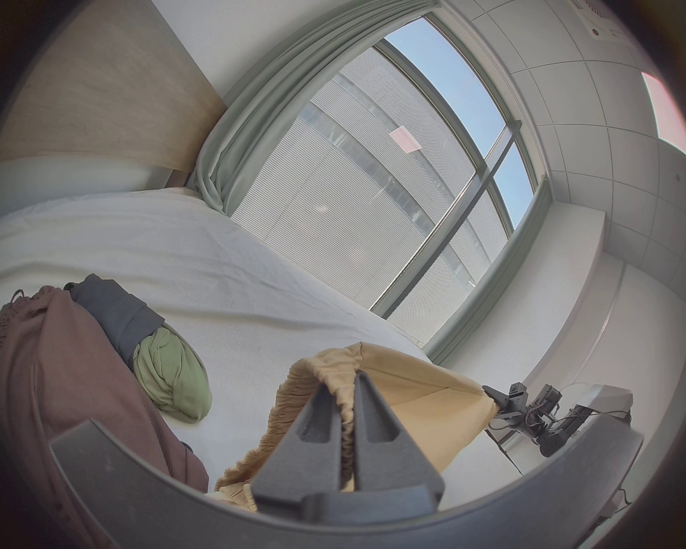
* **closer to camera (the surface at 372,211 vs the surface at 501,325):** The surface at 372,211
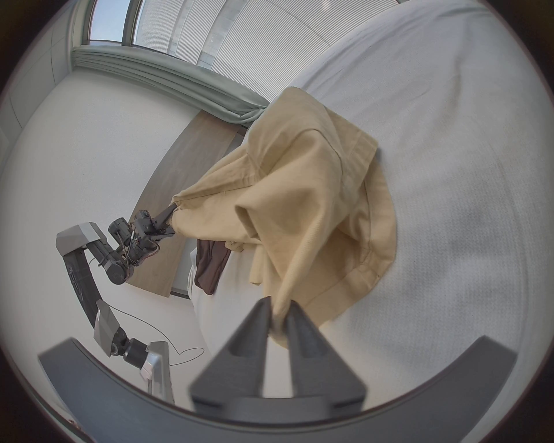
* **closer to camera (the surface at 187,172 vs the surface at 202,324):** The surface at 202,324
